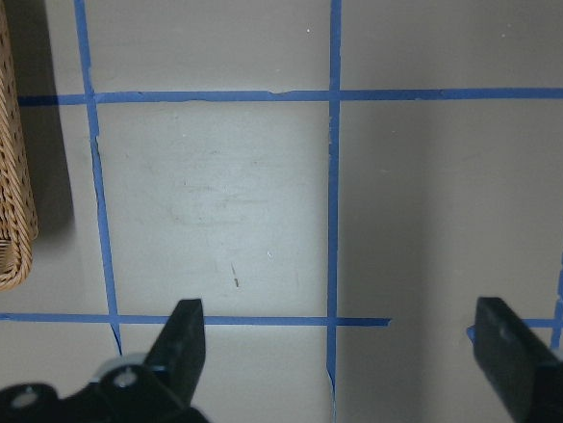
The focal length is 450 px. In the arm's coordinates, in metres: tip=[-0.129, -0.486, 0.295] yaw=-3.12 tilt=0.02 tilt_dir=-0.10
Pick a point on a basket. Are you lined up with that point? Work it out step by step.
Basket: at (12, 210)
Spot straight below the gripper: (329, 177)
Offset right in the picture ≈ -0.285 m
Offset up in the picture ≈ -0.017 m
Picture right, in the arm's axes = (cos(yaw), sin(yaw)) = (cos(-3.12), sin(-3.12)) = (-1.000, -0.022)
Picture up, in the arm's axes = (-sin(yaw), cos(yaw)) = (0.022, -1.000)
Move = offset right × picture right + offset up × picture up = -0.285 × (-1.000, -0.022) + (-0.017) × (0.022, -1.000) = (0.285, 0.023) m
New position = tip + move = (-0.129, -0.486) + (0.285, 0.023) = (0.156, -0.463) m
Distance to move = √(0.285² + 0.023²) = 0.286 m
Lined up (within 0.02 m)? 0.286 ≥ 0.02, so no
